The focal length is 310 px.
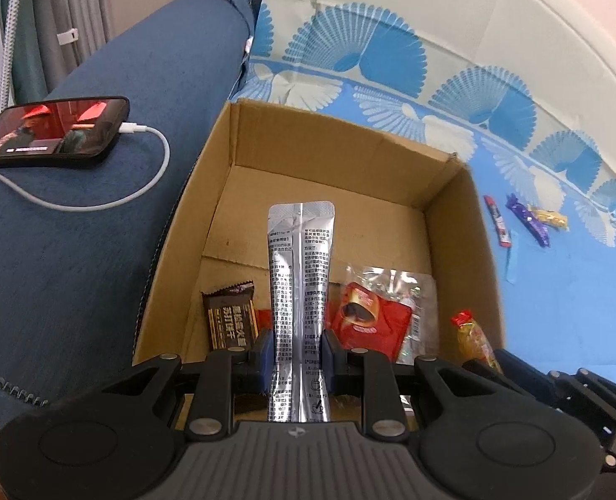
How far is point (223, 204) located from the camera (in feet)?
1.11

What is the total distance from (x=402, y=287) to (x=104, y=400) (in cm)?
30.9

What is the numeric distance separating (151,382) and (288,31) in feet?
1.86

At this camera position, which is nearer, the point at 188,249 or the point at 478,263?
the point at 188,249

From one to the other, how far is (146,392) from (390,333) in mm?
256

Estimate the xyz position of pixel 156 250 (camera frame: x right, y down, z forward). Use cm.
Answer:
(-13.5, 0.0, 25.7)

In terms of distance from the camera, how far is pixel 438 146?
526mm

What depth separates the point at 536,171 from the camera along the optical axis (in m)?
0.58

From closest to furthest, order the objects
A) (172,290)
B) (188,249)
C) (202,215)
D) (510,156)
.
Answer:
(172,290)
(188,249)
(202,215)
(510,156)

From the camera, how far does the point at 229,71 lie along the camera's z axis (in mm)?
399

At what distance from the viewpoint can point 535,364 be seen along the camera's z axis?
354 millimetres

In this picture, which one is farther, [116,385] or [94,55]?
[94,55]

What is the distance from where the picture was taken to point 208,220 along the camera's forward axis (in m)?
0.31

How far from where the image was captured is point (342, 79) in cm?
53.1

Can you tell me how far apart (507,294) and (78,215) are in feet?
1.73

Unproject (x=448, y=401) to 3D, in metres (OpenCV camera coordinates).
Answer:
(0.035, 0.037, 0.065)

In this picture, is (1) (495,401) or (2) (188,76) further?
(2) (188,76)

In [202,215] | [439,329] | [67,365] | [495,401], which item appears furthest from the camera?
[439,329]

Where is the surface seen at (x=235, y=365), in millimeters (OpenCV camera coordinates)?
(-23, 37, 93)

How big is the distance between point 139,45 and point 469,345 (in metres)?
0.45

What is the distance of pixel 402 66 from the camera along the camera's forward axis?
0.49 meters

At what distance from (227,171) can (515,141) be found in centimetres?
62.7

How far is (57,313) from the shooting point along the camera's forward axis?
155 millimetres
